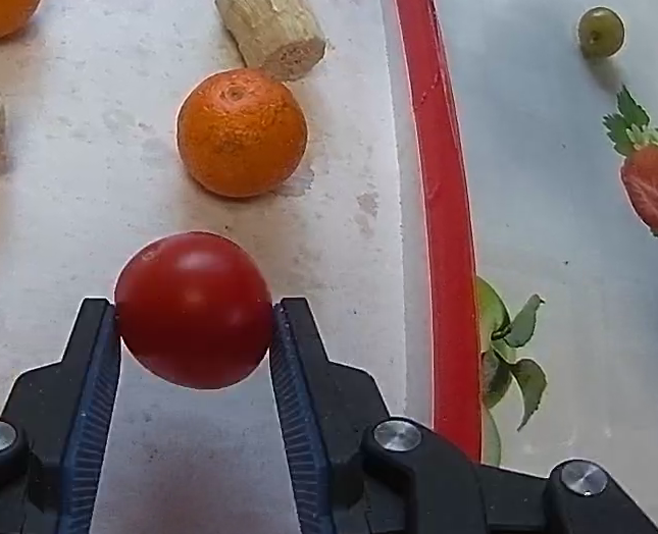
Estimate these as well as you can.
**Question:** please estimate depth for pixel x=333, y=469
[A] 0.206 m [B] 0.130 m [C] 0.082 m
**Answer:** [C] 0.082 m

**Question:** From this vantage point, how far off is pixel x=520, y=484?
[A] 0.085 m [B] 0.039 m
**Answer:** [A] 0.085 m

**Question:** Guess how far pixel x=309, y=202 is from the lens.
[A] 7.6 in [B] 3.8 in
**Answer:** [A] 7.6 in

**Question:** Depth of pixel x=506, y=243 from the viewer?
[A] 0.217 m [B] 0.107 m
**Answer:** [A] 0.217 m

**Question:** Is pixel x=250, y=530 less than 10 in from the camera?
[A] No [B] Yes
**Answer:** [B] Yes

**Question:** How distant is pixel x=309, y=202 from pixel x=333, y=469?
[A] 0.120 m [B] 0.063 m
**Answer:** [A] 0.120 m

